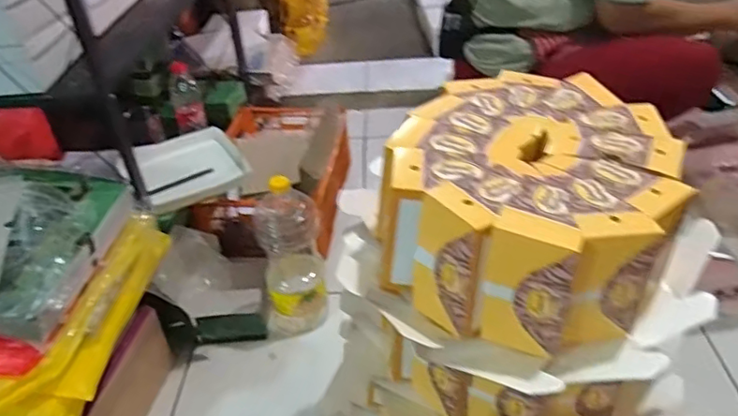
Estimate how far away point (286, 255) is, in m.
0.977
